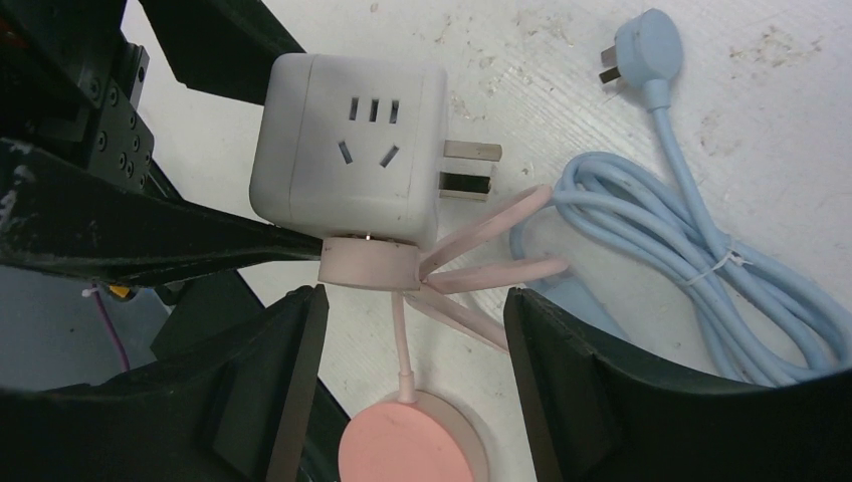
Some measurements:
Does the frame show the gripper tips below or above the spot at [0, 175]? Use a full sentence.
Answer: The gripper tips appear below the spot at [0, 175] in the frame.
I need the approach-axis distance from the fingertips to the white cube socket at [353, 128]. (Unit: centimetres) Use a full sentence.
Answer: The fingertips would draw level with the white cube socket at [353, 128] after a forward move of 3.0 centimetres.
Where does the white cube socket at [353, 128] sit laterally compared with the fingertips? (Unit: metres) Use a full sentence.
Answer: The arm's lateral step to align the jaws with the white cube socket at [353, 128] is 0.018 metres to the left.
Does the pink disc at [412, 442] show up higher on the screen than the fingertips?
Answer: No.
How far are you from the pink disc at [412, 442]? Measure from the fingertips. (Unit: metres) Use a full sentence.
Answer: The pink disc at [412, 442] is located 0.175 metres from the end effector's fingertips.
